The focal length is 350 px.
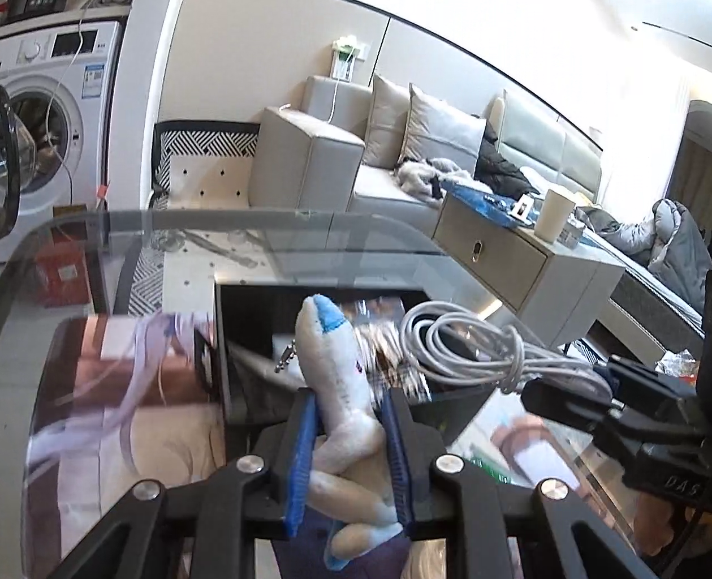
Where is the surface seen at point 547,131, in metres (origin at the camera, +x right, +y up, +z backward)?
(1.427, 1.199, -2.127)

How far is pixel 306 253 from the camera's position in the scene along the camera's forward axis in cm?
50.5

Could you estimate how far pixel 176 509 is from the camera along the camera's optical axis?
0.059 meters

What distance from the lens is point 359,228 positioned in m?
0.643

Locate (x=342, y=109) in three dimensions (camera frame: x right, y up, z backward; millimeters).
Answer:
(-60, 879, -1536)

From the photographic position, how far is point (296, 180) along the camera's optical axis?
1.087 metres

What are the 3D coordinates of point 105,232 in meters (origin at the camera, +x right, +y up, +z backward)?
(-0.346, 0.084, -0.386)

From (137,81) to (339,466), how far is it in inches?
47.77

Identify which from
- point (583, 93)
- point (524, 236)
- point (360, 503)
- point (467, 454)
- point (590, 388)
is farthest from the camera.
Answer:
point (583, 93)

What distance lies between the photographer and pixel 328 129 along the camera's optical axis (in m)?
1.114

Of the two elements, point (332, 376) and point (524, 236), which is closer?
point (332, 376)

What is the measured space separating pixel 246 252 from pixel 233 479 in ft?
1.366

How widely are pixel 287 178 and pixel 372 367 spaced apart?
1070 mm

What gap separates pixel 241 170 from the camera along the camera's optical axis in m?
1.633

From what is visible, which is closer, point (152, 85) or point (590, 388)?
point (590, 388)

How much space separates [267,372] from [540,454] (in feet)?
0.845

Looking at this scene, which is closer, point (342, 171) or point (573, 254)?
point (573, 254)

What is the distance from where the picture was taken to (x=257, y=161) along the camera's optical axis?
155.0 cm

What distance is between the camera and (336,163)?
1.036m

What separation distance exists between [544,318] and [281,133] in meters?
1.129

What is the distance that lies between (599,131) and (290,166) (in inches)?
130.64

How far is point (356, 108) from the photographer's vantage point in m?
1.558

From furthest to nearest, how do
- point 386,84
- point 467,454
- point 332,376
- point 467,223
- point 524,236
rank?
point 386,84 > point 467,223 > point 524,236 > point 467,454 > point 332,376
